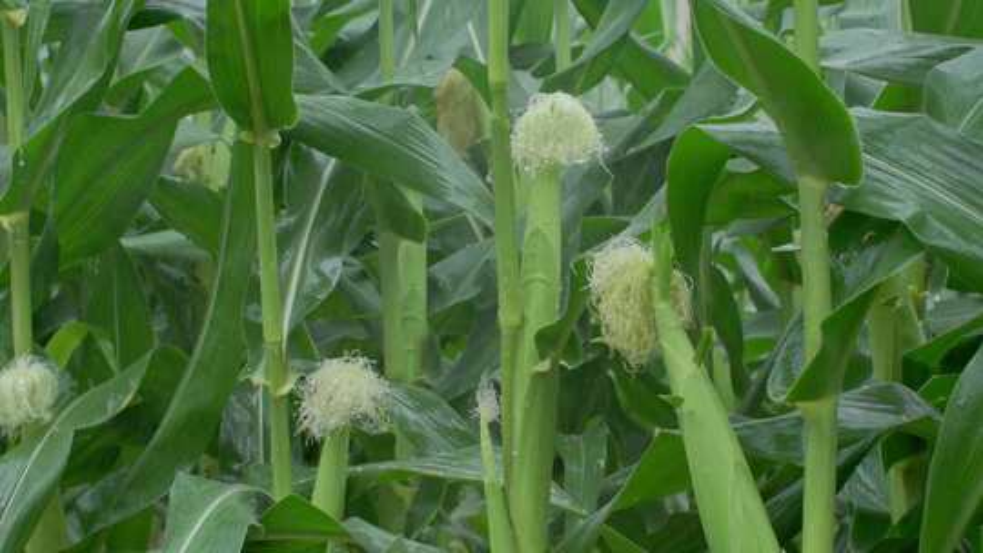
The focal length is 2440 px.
<question>how far between the long green leaf near [199, 372] and the green corn stalk near [887, 361]
[centimetres] Just the number.</question>
<answer>54</answer>
<question>How far away from the viewer does the long green leaf near [199, 372] sit (centimetres)? Just the number.</question>
<answer>191</answer>
<question>For this image, determine the depth of the green corn stalk near [887, 361]. [centimetres] Just the number.</question>
<answer>192</answer>
<question>Please compare point [139, 428] and point [963, 95] and say which is nearer to the camera.</question>
<answer>point [963, 95]</answer>
